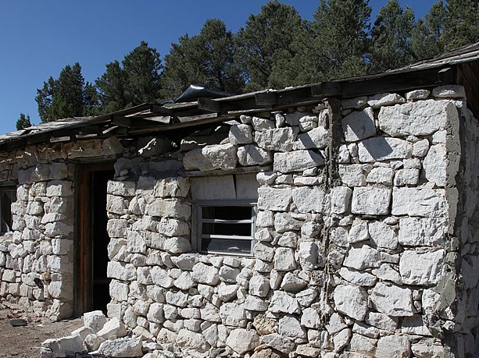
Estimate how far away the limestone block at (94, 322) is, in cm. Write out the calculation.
Opposite edges: (82, 320), (107, 320)
Actual size ≈ 32.2 cm
Apparent size = 107 - 82 = 25 px
Focal length ≈ 450 px
Distance = focal length * actual size / apparent size = 450 * 32.2 / 25 = 579.6 cm
